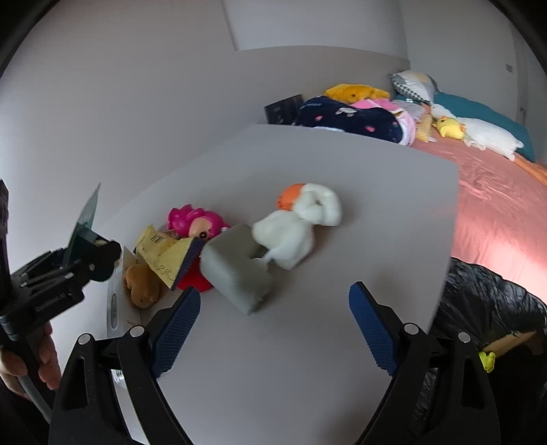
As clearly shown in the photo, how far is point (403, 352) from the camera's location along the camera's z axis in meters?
0.060

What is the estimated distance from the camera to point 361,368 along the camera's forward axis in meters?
0.109

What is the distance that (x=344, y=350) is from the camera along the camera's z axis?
121 millimetres

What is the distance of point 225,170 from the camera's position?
1.112 feet

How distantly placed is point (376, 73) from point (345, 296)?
56.49 inches

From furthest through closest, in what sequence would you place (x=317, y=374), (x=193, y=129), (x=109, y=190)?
(x=193, y=129) → (x=109, y=190) → (x=317, y=374)

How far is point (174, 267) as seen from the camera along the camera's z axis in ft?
0.505

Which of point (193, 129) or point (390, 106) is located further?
point (390, 106)

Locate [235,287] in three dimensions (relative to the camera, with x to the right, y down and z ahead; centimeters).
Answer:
(-2.9, 3.9, 14.1)

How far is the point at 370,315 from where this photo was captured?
8.5 centimetres

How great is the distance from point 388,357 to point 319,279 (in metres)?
0.104

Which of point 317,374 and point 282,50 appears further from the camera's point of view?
point 282,50

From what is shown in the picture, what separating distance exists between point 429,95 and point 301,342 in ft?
6.152

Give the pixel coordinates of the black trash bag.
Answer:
[485,301]

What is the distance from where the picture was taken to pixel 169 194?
329 millimetres

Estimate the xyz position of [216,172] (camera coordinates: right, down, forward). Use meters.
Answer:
(-0.104, -0.102, 0.344)

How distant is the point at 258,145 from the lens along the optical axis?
0.389m

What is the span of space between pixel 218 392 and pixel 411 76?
6.626ft
